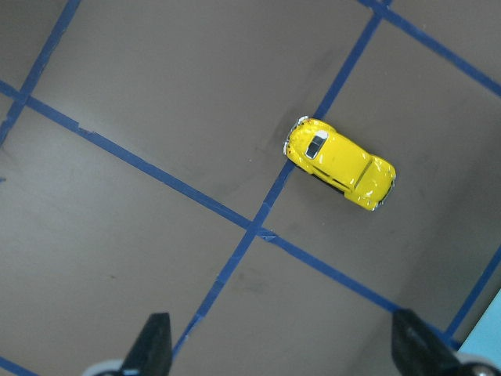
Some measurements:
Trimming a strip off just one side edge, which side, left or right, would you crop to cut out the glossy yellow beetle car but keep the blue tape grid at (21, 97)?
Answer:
right
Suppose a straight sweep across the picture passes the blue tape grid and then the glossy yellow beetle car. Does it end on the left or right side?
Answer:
right
